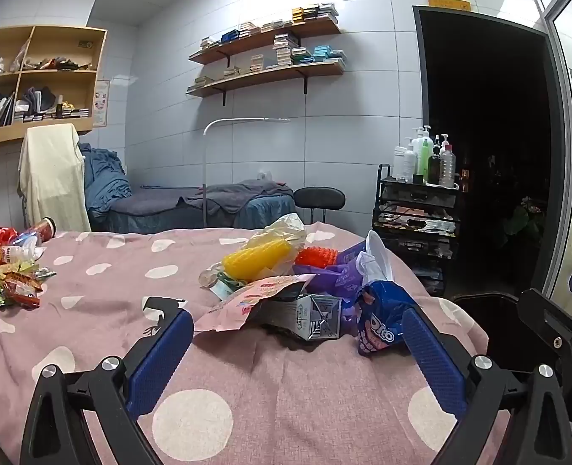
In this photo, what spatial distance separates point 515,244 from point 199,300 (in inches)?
101.66

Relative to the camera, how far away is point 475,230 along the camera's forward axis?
2815 millimetres

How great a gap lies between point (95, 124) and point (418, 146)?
315.1 cm

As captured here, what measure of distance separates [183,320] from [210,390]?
12.5cm

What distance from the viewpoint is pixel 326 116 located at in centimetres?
149.6

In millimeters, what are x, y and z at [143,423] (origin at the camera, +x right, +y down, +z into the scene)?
(-111, 144, 134)

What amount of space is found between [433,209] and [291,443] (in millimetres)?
999

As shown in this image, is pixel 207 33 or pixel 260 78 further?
pixel 207 33

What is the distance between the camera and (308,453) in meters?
0.12

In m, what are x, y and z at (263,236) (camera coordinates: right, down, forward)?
(-0.031, 0.006, 0.359)

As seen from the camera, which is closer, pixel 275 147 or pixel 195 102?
pixel 275 147

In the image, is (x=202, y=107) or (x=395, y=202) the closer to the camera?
(x=395, y=202)

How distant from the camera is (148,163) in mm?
2415

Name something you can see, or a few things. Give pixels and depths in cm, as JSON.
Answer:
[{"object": "grey carton", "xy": [302, 317], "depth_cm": 24.8}, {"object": "pink packet", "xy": [252, 303], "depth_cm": 22.7}, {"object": "blue Oreo wrapper", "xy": [376, 324], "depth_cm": 18.8}, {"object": "blue massage bed", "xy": [152, 222], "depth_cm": 133.1}, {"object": "pink polka-dot bed cover", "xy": [298, 395], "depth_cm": 16.6}, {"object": "black stool", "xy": [319, 199], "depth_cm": 152.2}]

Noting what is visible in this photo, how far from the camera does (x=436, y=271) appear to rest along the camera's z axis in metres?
0.91

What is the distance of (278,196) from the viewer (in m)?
1.40

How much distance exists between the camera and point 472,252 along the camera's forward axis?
8.158 feet

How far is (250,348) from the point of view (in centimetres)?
23.6
